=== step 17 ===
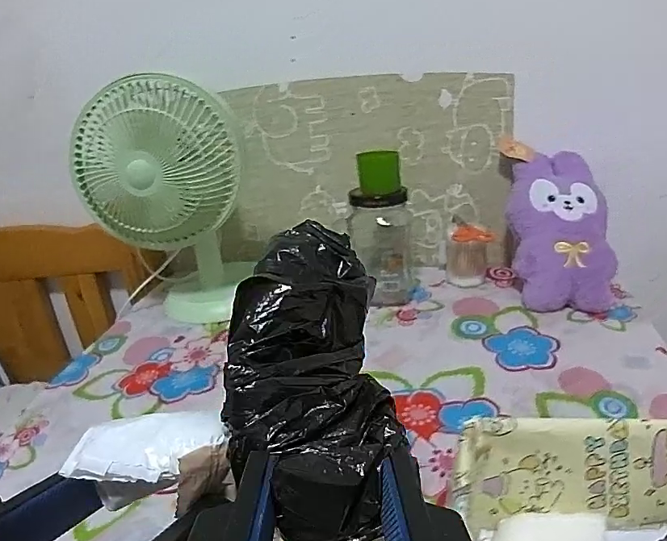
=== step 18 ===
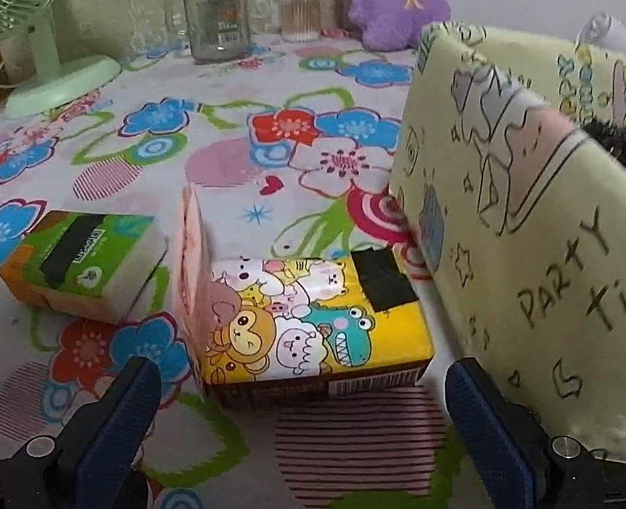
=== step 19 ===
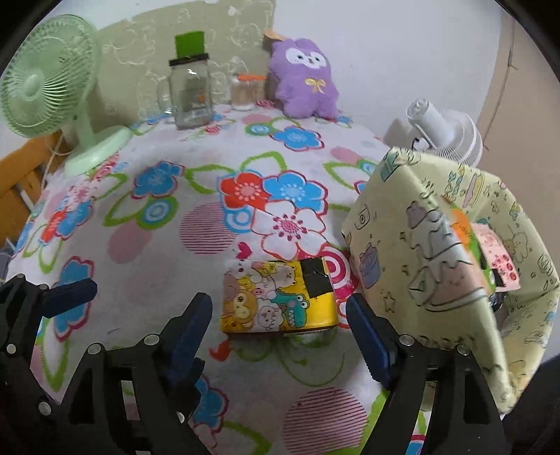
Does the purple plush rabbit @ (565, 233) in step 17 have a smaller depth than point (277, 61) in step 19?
Nope.
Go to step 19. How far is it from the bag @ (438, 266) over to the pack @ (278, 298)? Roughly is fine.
4 inches.
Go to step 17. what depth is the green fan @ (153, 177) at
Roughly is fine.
20 inches.
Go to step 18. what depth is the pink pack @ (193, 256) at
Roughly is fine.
5 inches.
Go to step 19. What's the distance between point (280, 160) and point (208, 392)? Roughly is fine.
10 inches.
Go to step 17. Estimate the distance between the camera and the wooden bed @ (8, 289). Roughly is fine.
35 inches.
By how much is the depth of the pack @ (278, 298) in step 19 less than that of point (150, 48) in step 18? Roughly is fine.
16 inches.
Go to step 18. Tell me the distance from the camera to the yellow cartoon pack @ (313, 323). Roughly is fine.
5 inches.
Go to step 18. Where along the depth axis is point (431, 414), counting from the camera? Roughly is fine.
5 inches.
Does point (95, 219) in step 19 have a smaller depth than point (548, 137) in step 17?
Yep.
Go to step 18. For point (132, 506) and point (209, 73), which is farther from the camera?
Point (209, 73).
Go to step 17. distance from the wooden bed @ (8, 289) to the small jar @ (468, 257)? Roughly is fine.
35 inches.
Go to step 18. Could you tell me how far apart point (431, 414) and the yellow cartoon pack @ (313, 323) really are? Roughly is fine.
2 inches.
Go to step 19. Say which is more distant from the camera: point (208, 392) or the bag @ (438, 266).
Point (208, 392).
